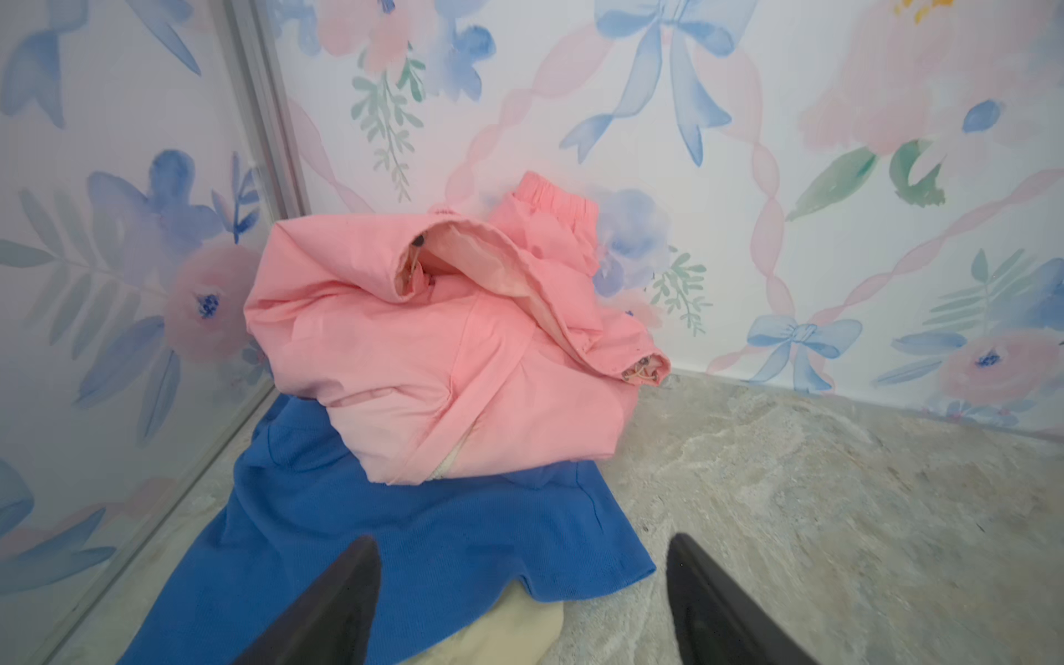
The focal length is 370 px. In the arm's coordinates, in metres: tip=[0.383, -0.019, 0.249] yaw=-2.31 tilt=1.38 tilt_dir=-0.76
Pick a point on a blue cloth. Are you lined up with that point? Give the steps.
Blue cloth: pixel (537, 527)
Spot straight below the gripper: below the image
Error right in the image ≈ 0.040 m
Error up in the image ≈ 0.114 m
Image right, in the arm's axes = (cos(yaw), sin(yaw)) = (cos(-2.31), sin(-2.31)) = (-0.674, -0.739)
Image up, in the arm's axes = (-sin(yaw), cos(yaw)) = (0.739, -0.674)
Move = error right * image right + error up * image up = 0.040 * (-0.674, -0.739) + 0.114 * (0.739, -0.674) = (0.057, -0.106) m
Target = tip + move = (0.383, -0.019) + (0.057, -0.106) = (0.440, -0.125) m
Distance to move = sqrt(0.057^2 + (-0.106)^2) = 0.120 m
Lined up (within 0.02 m)? 0.120 >= 0.02, so no
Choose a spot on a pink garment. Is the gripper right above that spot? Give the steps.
Pink garment: pixel (438, 322)
Spot straight below the gripper: below the image
Error right in the image ≈ -0.058 m
Error up in the image ≈ 0.211 m
Image right, in the arm's axes = (cos(yaw), sin(yaw)) = (cos(-2.31), sin(-2.31)) = (-0.674, -0.739)
Image up, in the arm's axes = (-sin(yaw), cos(yaw)) = (0.739, -0.674)
Move = error right * image right + error up * image up = -0.058 * (-0.674, -0.739) + 0.211 * (0.739, -0.674) = (0.195, -0.099) m
Target = tip + move = (0.383, -0.019) + (0.195, -0.099) = (0.578, -0.118) m
Distance to move = sqrt(0.195^2 + (-0.099)^2) = 0.219 m
Lined up (within 0.02 m)? 0.219 >= 0.02, so no
